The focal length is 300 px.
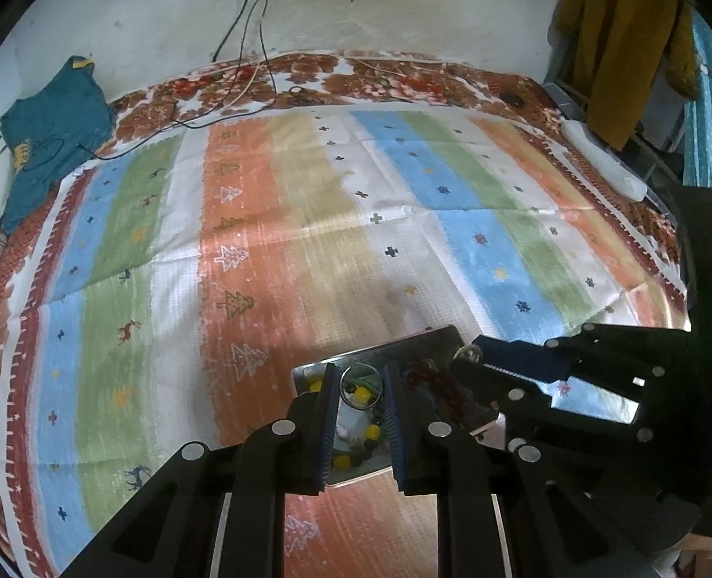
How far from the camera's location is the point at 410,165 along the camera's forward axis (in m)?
0.483

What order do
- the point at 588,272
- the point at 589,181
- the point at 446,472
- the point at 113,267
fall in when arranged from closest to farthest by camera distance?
the point at 446,472
the point at 113,267
the point at 588,272
the point at 589,181

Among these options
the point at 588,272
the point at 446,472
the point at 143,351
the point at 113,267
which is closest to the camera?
the point at 446,472

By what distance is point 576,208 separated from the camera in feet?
1.684

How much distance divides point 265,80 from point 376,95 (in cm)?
31.6

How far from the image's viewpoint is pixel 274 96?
0.620 m

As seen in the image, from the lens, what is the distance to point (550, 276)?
37.5cm

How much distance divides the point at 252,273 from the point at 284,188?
0.522 feet

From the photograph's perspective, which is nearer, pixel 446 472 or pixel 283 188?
pixel 446 472

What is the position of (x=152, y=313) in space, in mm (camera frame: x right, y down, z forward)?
(-228, 25, 274)

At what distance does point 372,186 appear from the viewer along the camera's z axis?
43.1 centimetres

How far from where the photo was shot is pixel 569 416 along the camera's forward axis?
0.082 m

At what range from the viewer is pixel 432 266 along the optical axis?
352mm

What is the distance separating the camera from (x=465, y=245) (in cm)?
38.1

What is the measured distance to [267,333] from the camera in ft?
0.927

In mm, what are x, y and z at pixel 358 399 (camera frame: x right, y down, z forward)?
(2, 97, 248)

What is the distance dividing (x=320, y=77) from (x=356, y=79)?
4.04 inches

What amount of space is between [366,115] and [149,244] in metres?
0.523

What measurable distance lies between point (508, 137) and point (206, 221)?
76.9cm

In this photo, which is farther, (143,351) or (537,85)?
(537,85)

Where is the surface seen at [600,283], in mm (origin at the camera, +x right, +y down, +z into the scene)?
(422, -15, 383)

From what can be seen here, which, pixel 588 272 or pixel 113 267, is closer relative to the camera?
pixel 113 267

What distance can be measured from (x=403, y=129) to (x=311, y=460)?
650 millimetres
